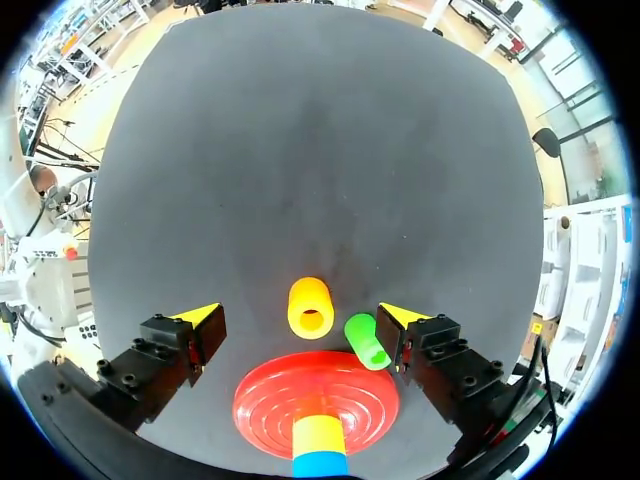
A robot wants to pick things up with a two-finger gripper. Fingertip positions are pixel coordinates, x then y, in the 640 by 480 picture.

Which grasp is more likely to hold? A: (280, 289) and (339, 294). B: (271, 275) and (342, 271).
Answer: A

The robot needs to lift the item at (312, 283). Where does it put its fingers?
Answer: [[274, 305], [344, 299]]

